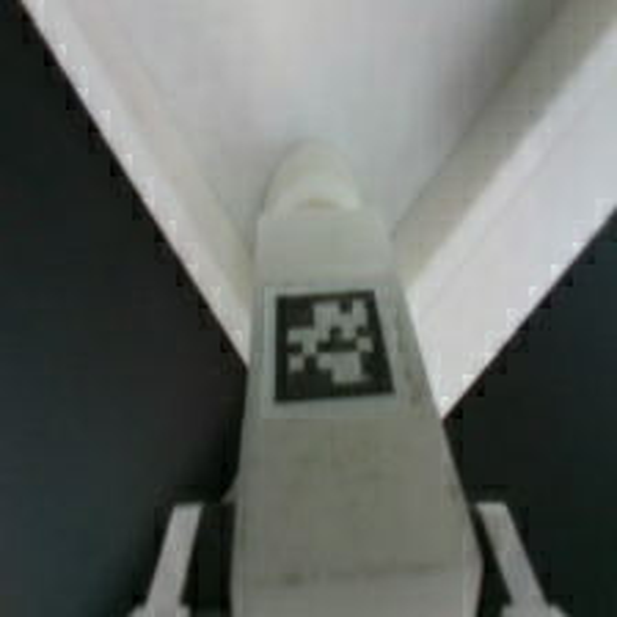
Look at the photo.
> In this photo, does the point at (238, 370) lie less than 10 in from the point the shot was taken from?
Yes.
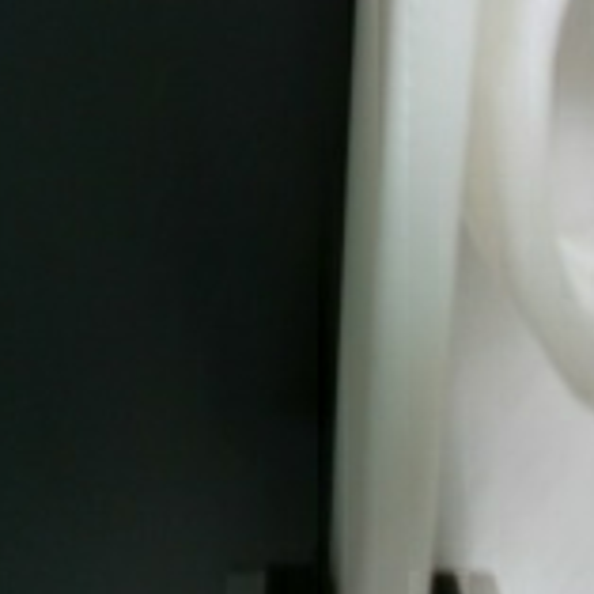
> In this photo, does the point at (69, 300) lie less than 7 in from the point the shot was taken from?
Yes.
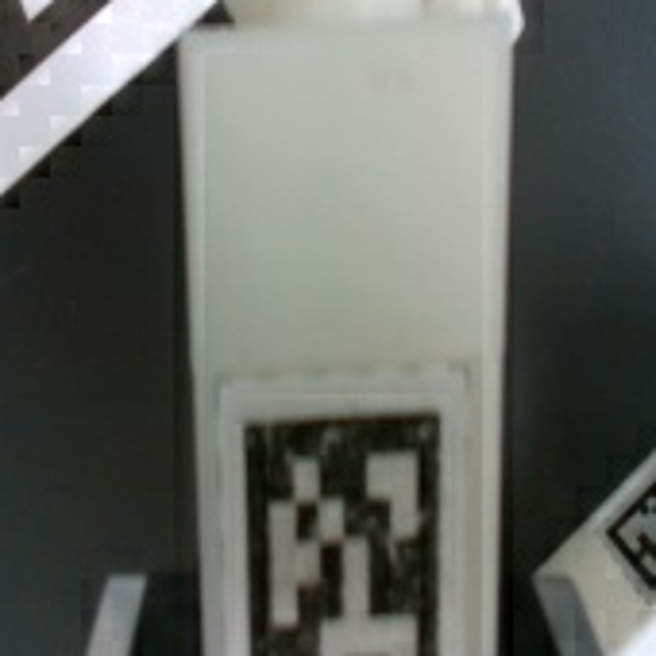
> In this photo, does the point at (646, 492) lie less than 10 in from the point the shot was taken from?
Yes.
